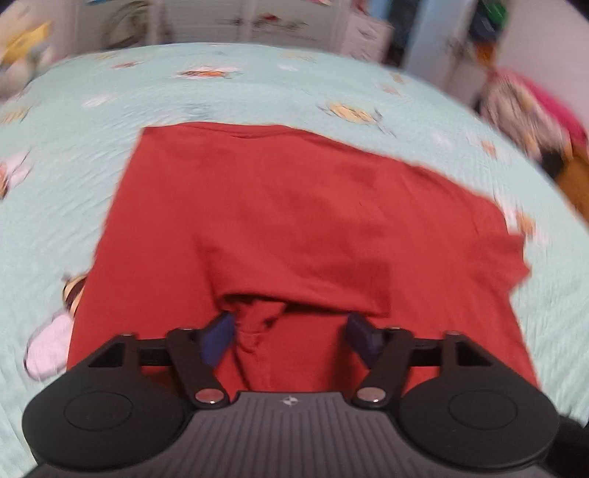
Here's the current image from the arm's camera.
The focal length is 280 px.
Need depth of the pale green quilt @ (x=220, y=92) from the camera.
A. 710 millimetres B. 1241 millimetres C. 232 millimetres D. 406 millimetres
D
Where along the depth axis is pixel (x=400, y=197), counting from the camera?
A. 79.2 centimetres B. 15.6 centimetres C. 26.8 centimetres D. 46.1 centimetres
C
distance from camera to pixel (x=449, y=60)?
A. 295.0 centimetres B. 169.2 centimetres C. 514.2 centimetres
B
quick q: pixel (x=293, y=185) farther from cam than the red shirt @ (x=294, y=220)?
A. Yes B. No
A
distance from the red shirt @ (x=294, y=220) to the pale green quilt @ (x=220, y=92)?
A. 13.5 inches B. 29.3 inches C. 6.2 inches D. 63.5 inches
A
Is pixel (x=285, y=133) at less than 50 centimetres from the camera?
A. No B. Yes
B
